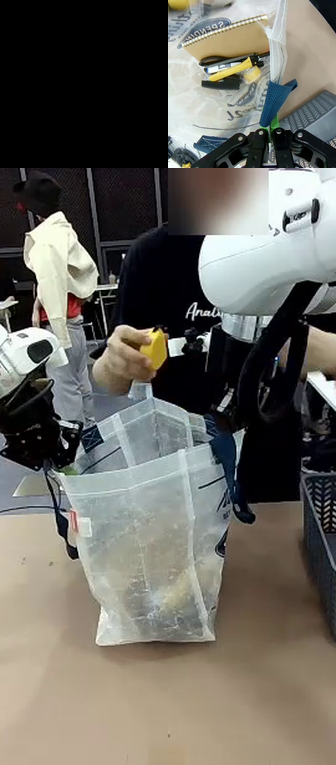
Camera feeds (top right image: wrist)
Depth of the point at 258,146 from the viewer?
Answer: about 8.8 centimetres
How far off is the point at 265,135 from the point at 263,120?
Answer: about 1.7 centimetres
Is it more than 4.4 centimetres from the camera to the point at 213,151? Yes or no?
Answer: yes
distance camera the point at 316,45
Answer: about 34.1 centimetres
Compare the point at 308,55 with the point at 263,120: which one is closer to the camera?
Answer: the point at 263,120
